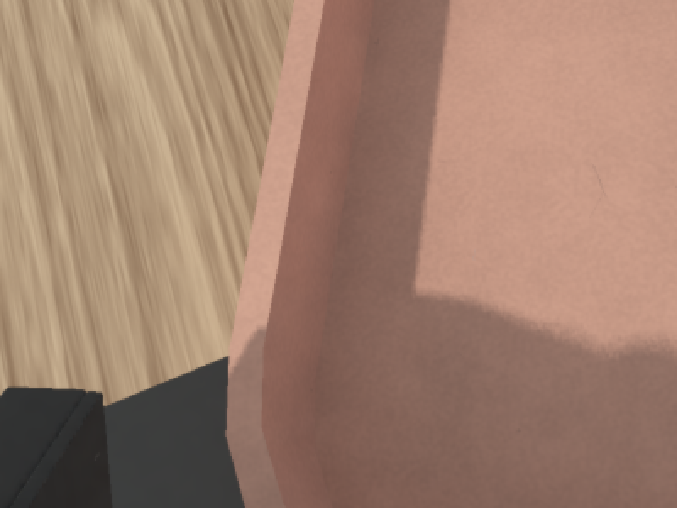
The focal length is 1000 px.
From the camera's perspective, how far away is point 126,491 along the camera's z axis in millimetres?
148

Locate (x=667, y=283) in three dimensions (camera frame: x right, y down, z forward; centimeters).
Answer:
(4.4, 0.4, 13.0)

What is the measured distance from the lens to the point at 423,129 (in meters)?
0.149

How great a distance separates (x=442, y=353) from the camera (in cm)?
13.7

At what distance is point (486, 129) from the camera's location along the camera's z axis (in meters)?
0.146

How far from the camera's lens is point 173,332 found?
154 mm

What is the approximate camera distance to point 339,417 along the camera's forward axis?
13.8 cm

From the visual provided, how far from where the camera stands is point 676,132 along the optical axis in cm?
13.7

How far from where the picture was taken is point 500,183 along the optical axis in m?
0.142

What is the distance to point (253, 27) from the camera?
0.168 metres
